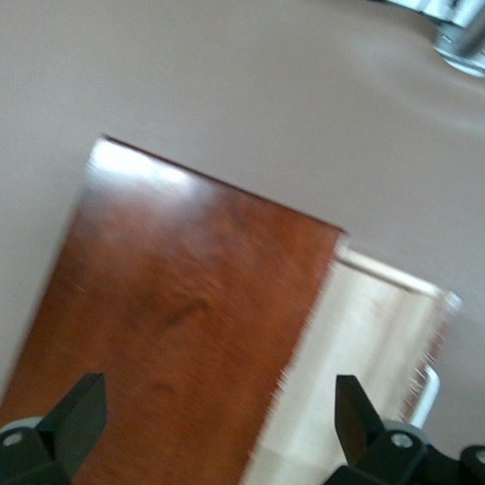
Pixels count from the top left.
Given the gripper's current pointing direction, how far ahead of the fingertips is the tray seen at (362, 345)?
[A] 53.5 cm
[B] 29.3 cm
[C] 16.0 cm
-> B
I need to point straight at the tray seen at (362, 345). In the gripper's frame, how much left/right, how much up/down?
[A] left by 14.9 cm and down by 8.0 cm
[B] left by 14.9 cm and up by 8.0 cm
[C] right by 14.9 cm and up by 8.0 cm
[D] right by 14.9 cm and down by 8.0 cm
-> D
